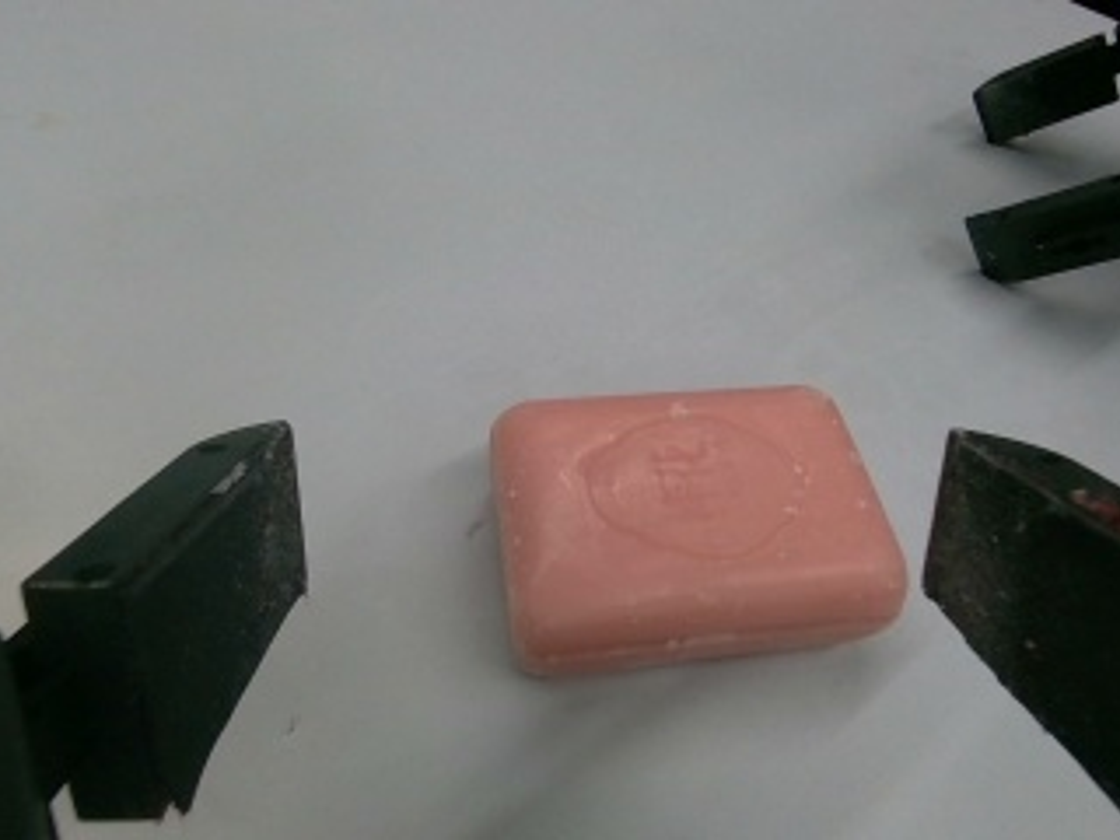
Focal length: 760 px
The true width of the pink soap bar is 0.052 m.
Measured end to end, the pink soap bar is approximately 0.073 m.
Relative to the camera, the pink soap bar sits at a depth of 0.139 m.
